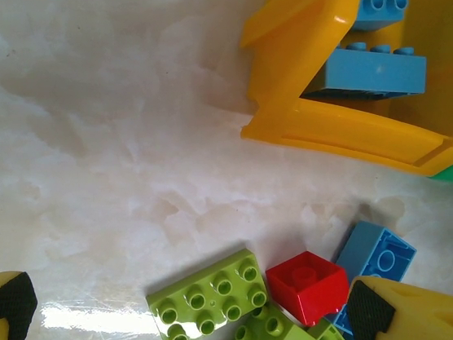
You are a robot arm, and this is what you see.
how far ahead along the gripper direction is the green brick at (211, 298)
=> 2.2 inches
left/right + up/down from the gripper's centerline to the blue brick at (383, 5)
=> right by 4.0 inches; up by 3.1 inches
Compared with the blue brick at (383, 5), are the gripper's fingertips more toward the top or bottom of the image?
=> bottom
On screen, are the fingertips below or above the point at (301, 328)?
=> above
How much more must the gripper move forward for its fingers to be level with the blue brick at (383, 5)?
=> 4.7 inches
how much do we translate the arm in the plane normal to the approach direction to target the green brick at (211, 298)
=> right by 0.5 inches; down by 2.5 inches
